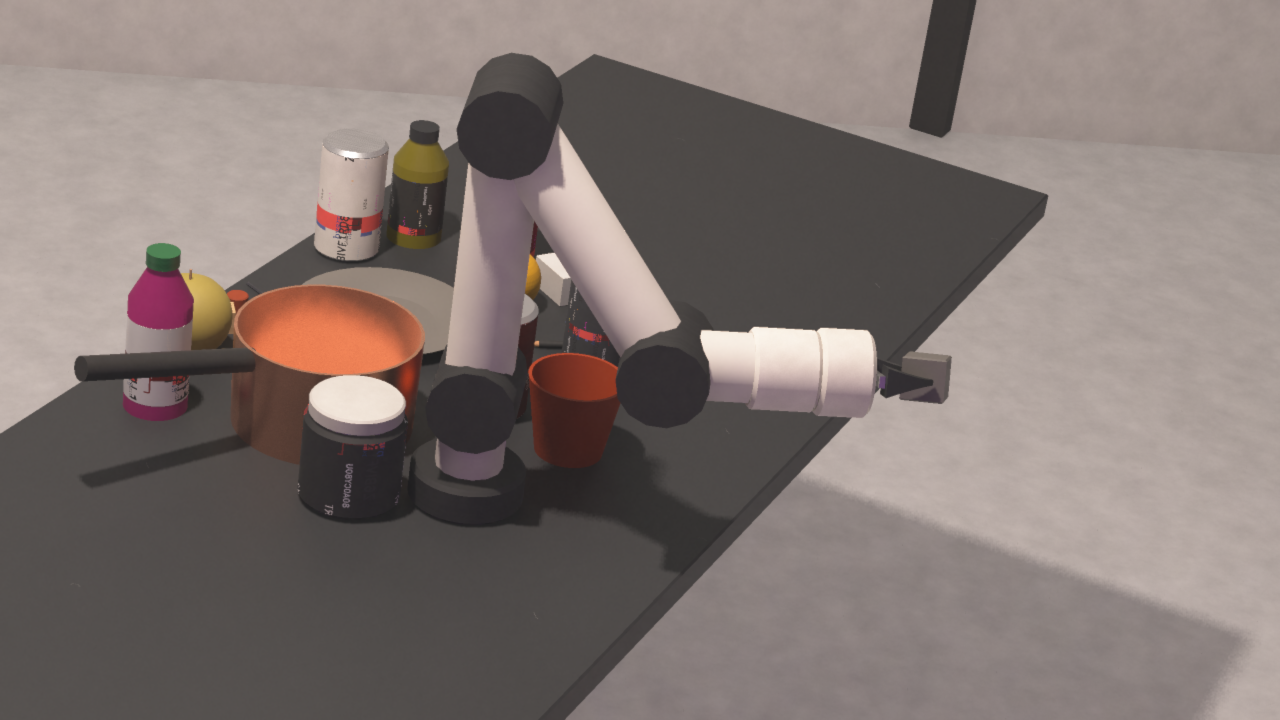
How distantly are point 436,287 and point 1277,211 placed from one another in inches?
121.18

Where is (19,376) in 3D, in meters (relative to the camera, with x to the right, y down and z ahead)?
(-0.950, 0.025, 4.298)

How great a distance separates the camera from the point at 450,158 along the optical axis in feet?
10.111

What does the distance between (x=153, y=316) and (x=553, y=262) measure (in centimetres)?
49.8

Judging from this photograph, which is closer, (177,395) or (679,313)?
(679,313)

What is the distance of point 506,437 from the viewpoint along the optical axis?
2.384 metres

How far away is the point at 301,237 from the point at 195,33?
691 mm

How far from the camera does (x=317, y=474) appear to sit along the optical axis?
2387mm

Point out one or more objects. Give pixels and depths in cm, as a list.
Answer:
- can (351, 195): 279.0 cm
- bottle (418, 189): 284.4 cm

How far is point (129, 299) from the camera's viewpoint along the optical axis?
2470mm

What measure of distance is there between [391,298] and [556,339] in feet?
0.556

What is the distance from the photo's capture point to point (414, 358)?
2.479 m

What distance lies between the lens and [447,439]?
2390 mm

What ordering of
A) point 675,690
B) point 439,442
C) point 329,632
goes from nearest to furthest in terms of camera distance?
point 329,632, point 439,442, point 675,690

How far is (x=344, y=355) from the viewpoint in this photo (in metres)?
2.605

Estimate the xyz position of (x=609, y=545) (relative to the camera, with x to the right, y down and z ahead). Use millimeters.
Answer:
(-26, 160, 2424)

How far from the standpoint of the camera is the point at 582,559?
7.869 feet

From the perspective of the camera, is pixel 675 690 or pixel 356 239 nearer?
pixel 356 239
